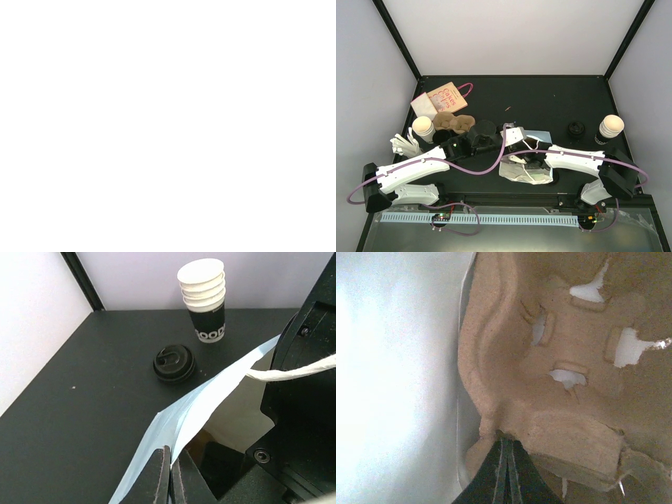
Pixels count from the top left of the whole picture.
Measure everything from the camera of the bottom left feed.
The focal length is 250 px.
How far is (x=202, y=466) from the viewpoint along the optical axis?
20.9 centimetres

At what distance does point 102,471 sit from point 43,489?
4.46 inches

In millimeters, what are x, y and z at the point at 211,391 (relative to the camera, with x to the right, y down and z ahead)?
(19, 6, 108)

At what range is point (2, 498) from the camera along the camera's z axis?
1.437 ft

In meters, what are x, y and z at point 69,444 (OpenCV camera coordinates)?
(-0.193, 0.130, 0.479)

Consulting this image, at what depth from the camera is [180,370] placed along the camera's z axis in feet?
1.57

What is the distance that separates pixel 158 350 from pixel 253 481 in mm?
511

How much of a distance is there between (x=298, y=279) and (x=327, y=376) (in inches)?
22.97

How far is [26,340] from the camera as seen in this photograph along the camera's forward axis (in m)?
0.65

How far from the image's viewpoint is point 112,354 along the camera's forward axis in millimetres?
636

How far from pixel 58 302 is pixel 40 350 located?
15.8 centimetres

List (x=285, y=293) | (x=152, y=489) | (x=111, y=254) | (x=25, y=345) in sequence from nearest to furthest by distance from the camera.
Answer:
(x=152, y=489) → (x=285, y=293) → (x=25, y=345) → (x=111, y=254)

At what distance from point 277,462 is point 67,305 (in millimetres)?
794

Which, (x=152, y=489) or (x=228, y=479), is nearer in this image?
(x=152, y=489)

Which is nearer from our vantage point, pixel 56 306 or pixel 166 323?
pixel 166 323

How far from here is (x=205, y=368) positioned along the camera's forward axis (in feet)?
1.69

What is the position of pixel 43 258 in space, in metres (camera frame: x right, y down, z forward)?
(-0.344, -0.332, 0.671)

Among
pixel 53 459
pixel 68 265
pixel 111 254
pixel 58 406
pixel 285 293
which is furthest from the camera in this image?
pixel 68 265

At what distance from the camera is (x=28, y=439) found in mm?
517

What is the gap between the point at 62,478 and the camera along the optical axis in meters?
0.43

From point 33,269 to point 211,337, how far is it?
19.96 inches

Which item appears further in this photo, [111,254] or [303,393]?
[111,254]

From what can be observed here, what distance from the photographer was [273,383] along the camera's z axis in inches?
4.64
